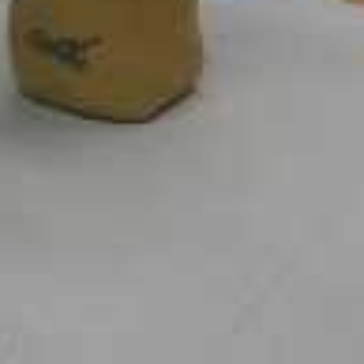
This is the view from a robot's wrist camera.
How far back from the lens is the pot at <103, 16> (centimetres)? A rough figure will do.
33
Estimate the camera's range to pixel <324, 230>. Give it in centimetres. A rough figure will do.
28
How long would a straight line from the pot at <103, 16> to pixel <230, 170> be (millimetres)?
79
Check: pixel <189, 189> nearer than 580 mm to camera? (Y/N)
Y
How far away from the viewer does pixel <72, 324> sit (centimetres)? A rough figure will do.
25
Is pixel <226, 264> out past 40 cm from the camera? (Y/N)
N
